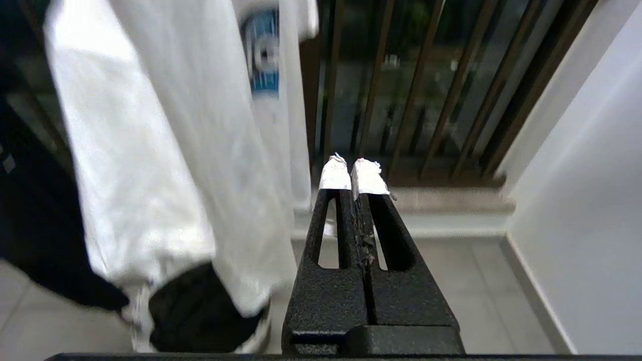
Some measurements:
Input: Taking depth into account, what's the distance between the spot at (438, 192) and the spot at (31, 26)? In inches, please. Leave out the unit.
Output: 51.6
Input: Taking depth into account, what's the distance between the spot at (67, 317) and the spot at (269, 317)? In inches, please. Leave out the unit.
Output: 30.9
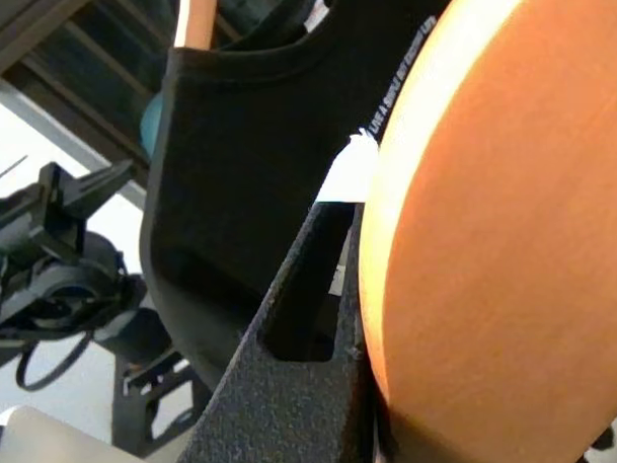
Input: Taking depth into account, what's the distance between the spot at (175, 272) and the spot at (414, 10)? In inches, please. Leave out the unit.
Output: 9.7
Input: Taking depth into account, what's the distance between the spot at (228, 159) and the spot at (179, 427)? In inches, please. Leave out the unit.
Output: 15.8
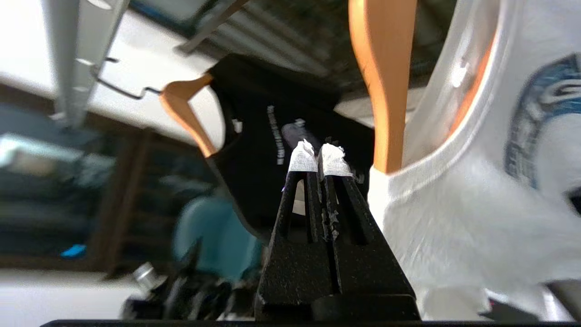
Input: Taking depth into account, what's the distance between the spot at (233, 291) and the spot at (234, 166)? In inches, please. Leave out the unit.
Output: 15.1
Input: Taking depth into account, what's the distance between the spot at (158, 310) and the spot at (87, 252)? In inches, please. Leave out the unit.
Output: 43.0
